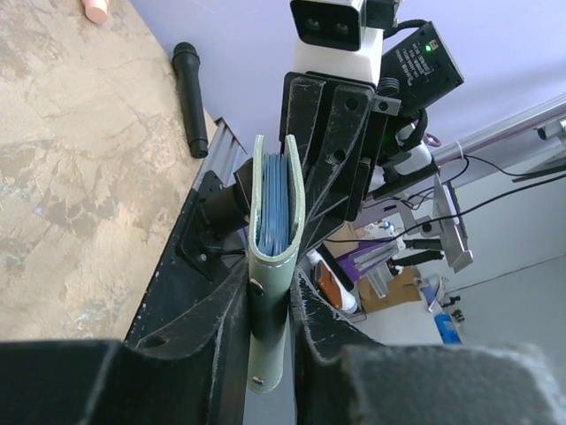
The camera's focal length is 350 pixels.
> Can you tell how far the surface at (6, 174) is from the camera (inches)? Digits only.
10.6
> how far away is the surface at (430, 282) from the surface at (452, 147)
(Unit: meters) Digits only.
2.497
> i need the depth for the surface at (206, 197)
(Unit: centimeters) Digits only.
50.7
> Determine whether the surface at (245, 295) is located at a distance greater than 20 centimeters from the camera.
no
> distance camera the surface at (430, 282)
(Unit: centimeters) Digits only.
295.3
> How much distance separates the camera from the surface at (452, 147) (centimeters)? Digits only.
72.8
